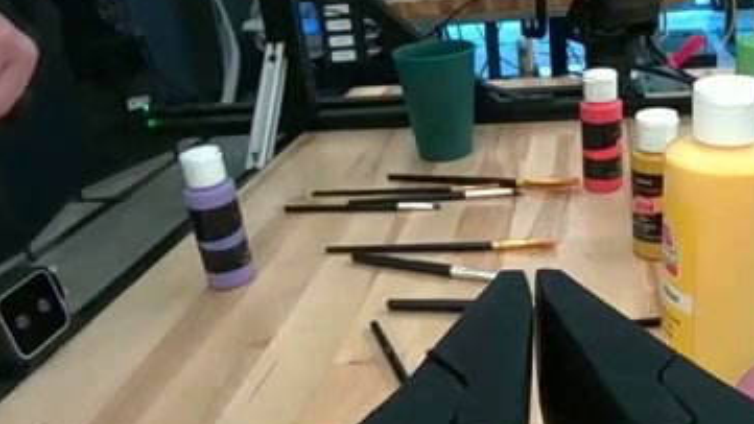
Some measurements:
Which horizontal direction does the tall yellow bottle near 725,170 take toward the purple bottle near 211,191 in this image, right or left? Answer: Left.
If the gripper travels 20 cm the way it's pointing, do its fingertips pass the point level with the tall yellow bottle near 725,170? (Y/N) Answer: Y.
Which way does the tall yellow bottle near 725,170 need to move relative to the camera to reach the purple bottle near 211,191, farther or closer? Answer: Farther.
